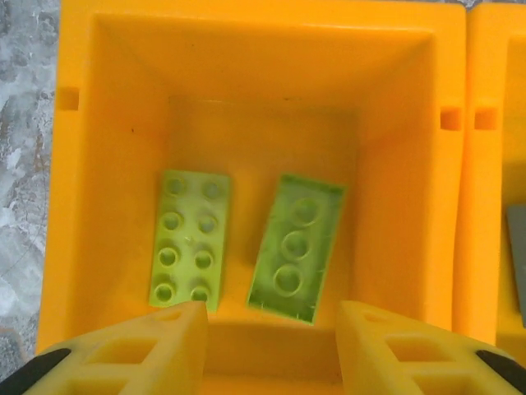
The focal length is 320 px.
Am I closer to the lime-green studded plastic brick seen at (192, 217) or to the orange bin seen at (337, 92)? Tell me briefly. Answer: The lime-green studded plastic brick sits closer.
